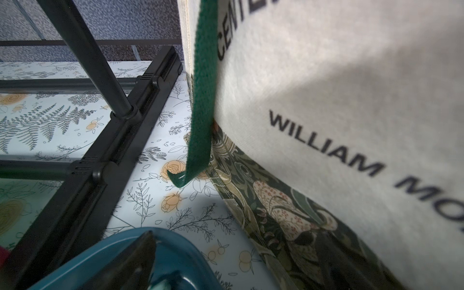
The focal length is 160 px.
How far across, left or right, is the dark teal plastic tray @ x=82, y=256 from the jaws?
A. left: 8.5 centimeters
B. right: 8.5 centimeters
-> A. left: 8.5 centimeters
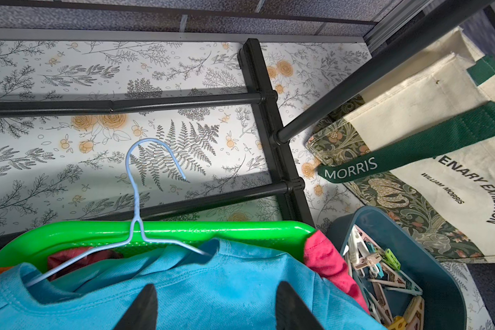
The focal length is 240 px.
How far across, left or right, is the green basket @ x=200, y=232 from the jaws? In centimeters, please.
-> left: 1.4 centimeters
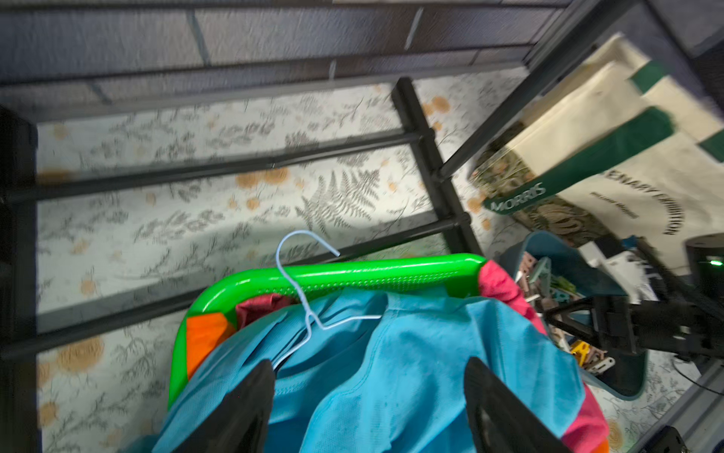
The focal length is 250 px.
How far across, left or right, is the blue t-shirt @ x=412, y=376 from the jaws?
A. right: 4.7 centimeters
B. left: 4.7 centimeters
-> A. right: 4.7 centimeters
